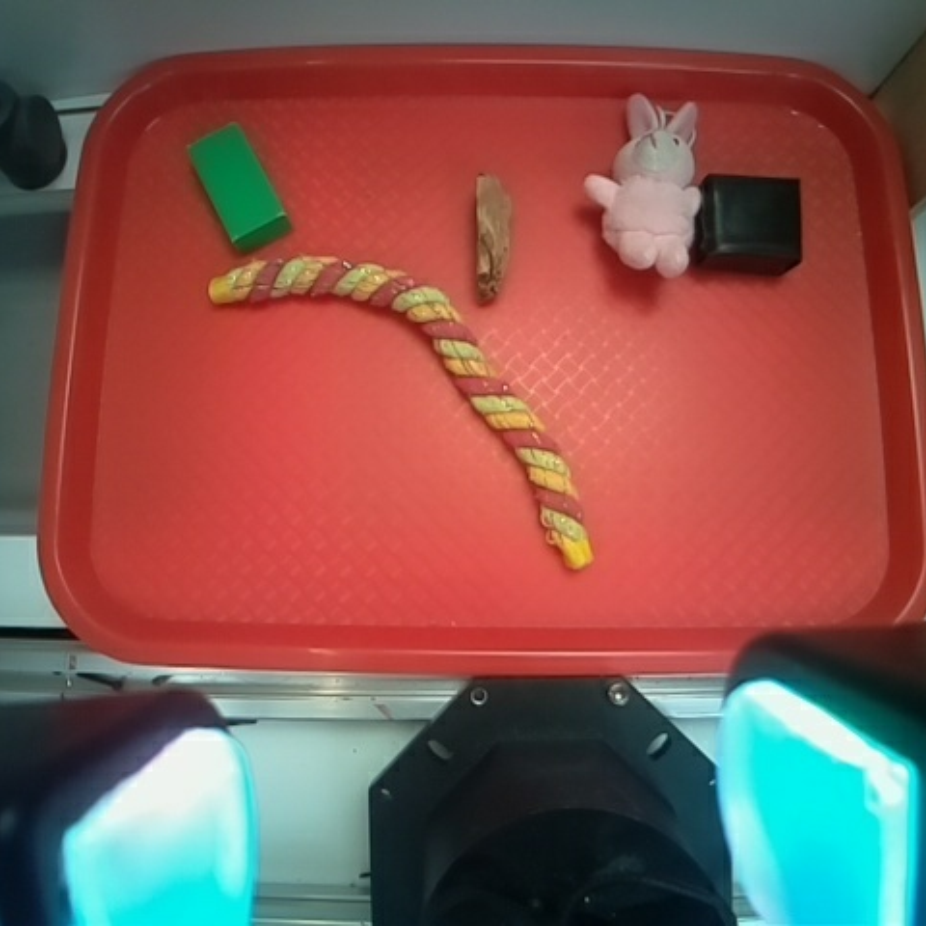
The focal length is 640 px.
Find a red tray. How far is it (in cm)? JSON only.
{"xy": [485, 597], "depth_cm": 28.6}
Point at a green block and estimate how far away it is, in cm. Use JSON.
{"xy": [238, 186], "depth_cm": 29.6}
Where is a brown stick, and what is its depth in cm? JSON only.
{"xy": [494, 234], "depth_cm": 28.5}
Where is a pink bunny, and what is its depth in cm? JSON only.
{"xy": [649, 190], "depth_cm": 28.1}
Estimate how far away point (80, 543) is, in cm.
28.3
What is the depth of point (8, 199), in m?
0.314
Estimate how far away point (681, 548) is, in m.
0.291
